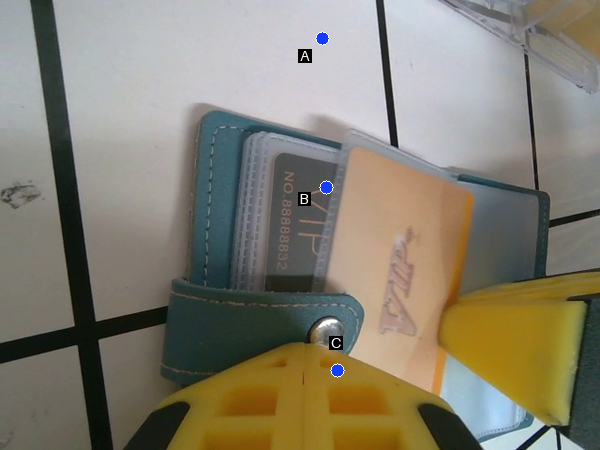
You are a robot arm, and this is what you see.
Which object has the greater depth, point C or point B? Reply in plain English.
Point B is deeper.
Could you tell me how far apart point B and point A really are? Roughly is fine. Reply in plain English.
About 5 cm.
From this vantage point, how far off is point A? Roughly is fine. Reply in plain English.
11 cm or so.
